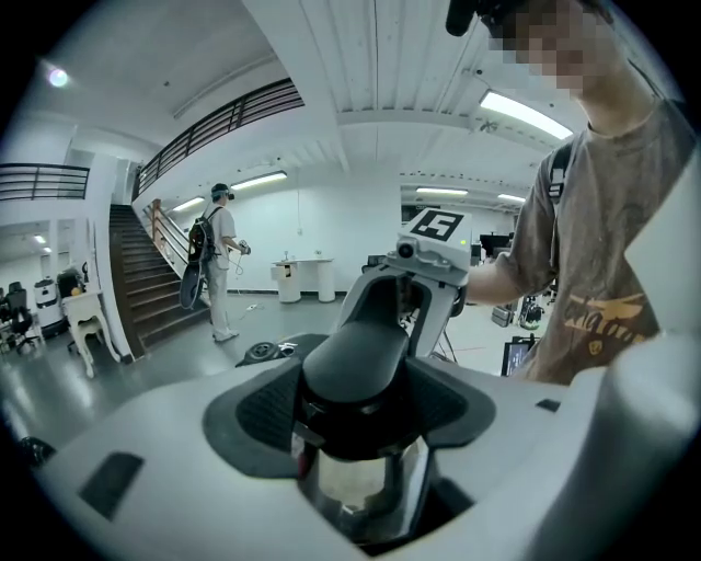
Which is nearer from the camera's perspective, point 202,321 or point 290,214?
point 202,321

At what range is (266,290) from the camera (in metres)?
3.429

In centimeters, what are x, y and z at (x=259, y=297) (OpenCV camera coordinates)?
(-191.4, 38.0, 317.2)

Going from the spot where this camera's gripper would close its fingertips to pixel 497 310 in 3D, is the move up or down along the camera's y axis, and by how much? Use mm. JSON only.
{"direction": "down", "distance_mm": 455}

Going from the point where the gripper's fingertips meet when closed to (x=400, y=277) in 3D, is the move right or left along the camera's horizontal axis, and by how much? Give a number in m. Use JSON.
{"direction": "right", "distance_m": 0.050}

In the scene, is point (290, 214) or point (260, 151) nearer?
point (260, 151)

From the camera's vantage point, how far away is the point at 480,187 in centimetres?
314.8

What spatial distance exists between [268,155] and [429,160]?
291.0 cm

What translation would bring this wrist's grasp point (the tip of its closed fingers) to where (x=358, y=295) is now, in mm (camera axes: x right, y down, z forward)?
(1, -36, 68)

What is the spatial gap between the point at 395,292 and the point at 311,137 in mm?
2750

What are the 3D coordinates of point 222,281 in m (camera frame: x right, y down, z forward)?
(-1.363, 0.018, 1.500)

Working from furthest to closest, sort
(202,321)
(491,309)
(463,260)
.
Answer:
(491,309) → (202,321) → (463,260)

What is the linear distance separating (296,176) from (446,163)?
3.011 meters

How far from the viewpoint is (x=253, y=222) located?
10.386 feet

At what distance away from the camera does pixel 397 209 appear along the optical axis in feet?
9.408

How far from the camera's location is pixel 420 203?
4394 millimetres

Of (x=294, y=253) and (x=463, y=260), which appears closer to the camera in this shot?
(x=463, y=260)

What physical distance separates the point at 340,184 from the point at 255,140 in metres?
1.629

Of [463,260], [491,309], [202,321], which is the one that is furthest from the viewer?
[491,309]

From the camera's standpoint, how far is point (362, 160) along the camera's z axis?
8.982 ft

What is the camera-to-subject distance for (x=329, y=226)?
3032 millimetres

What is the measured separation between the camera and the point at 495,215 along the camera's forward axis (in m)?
3.995

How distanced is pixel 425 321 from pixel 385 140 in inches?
116.73

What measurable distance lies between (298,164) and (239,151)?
113.5 cm

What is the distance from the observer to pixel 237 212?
3.152 metres

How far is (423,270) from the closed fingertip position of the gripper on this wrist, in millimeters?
118

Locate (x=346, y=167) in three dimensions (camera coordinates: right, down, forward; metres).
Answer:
(-0.069, -1.974, 2.560)
